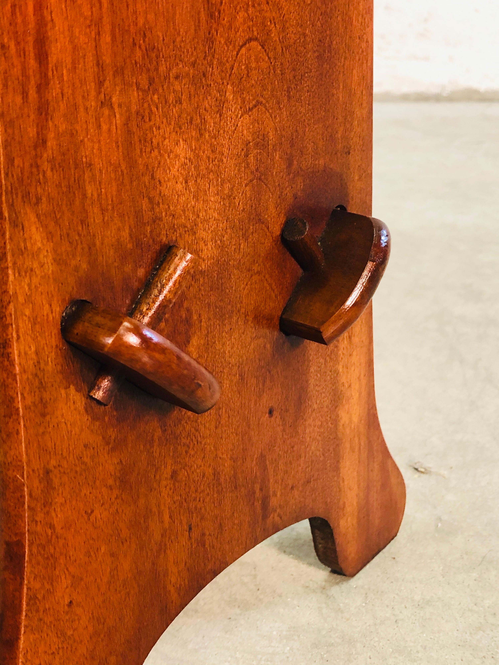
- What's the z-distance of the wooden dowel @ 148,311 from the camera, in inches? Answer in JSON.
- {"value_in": 25}
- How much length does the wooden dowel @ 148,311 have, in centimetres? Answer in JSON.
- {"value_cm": 10}
